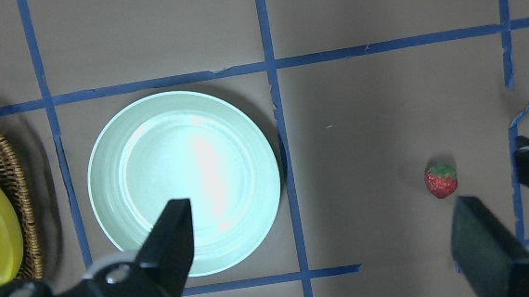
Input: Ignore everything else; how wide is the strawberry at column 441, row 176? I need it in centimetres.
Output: 3.2 cm
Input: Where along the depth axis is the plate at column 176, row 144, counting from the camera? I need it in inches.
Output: 18.0 in
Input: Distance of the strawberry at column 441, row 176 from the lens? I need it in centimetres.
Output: 43.8 cm
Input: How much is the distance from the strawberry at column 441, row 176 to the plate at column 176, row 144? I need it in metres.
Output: 0.274 m
